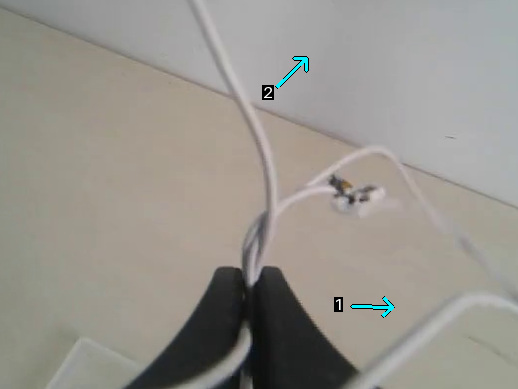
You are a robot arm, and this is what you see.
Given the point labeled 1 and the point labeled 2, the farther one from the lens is the point labeled 2.
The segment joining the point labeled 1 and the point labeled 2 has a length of 22.2 centimeters.
